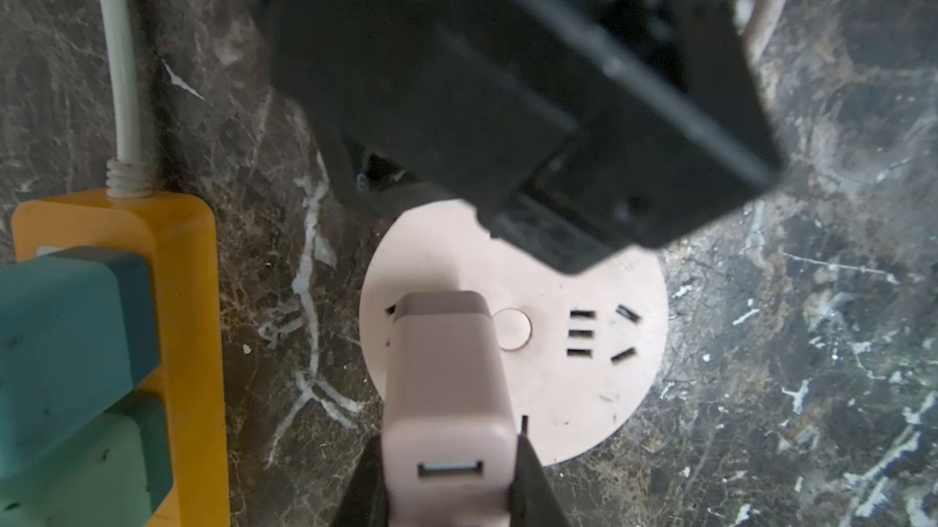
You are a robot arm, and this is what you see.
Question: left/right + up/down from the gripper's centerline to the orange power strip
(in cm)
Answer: left by 9.4, up by 3.3

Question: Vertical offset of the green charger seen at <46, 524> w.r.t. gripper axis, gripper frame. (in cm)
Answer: down by 1.7

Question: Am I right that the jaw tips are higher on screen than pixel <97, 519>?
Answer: Yes

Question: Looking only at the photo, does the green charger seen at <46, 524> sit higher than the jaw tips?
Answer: No

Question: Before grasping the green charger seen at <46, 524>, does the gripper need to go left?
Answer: Yes

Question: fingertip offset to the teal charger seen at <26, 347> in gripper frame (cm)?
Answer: left by 9.7, up by 2.6, forward by 0.9

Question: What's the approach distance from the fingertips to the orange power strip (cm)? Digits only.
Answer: 5.7

